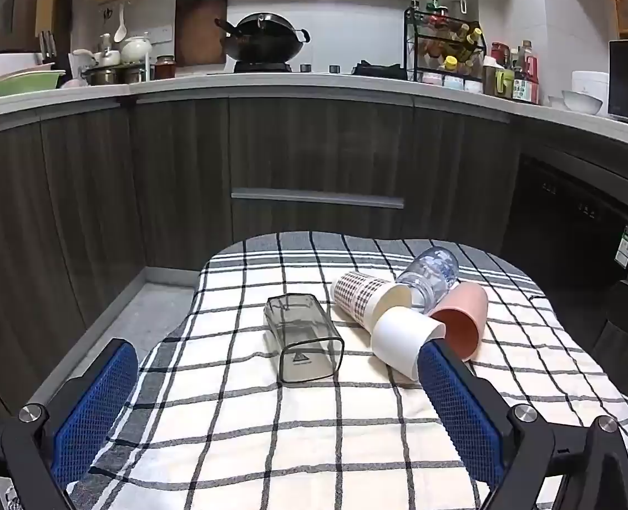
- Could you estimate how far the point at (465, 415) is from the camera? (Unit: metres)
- 0.079 metres
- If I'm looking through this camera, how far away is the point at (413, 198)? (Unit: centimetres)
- 111.4 centimetres
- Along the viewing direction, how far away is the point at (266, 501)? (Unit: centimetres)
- 21.2 centimetres
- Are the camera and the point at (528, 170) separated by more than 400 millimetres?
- yep
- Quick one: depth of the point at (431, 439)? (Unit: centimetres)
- 27.4 centimetres
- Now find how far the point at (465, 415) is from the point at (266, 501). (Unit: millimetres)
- 211 millimetres
